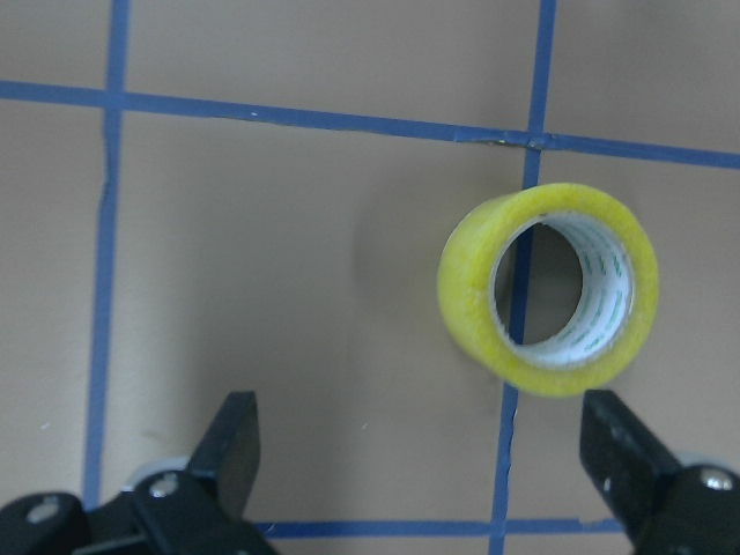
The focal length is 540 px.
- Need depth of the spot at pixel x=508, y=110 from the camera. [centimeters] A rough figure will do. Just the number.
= 30
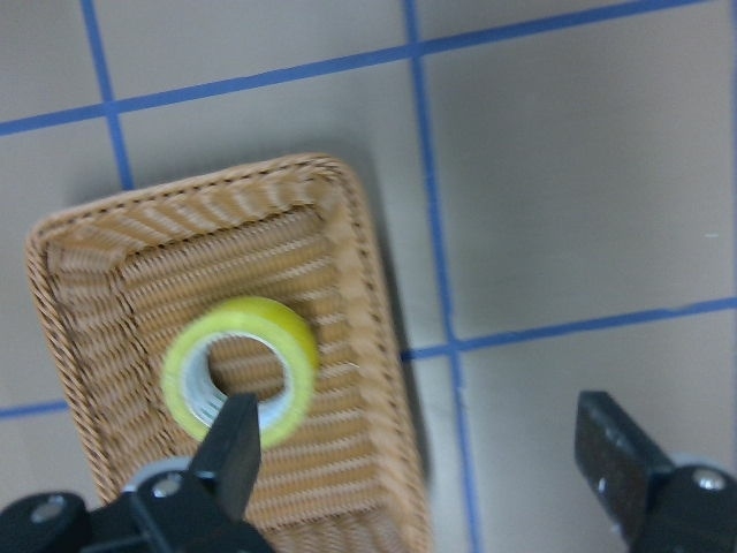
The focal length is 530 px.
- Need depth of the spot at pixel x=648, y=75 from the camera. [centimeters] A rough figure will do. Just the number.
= 40
